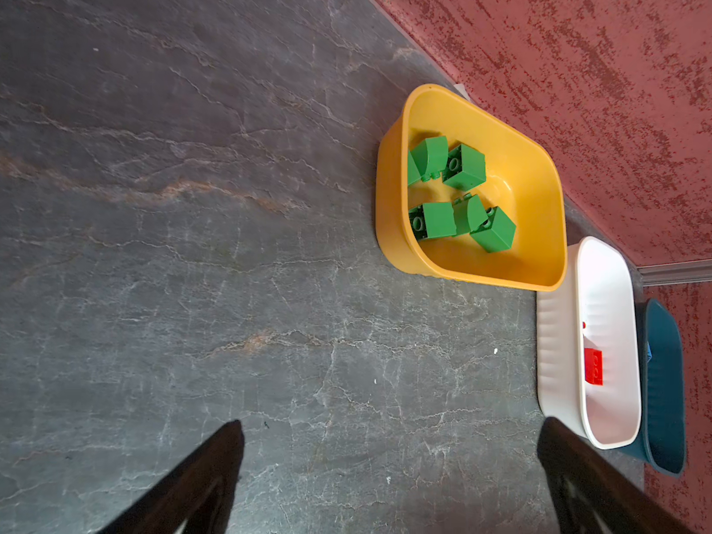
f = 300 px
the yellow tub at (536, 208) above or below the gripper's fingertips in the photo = above
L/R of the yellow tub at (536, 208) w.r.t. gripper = right
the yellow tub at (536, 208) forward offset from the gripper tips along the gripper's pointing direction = 317 millimetres
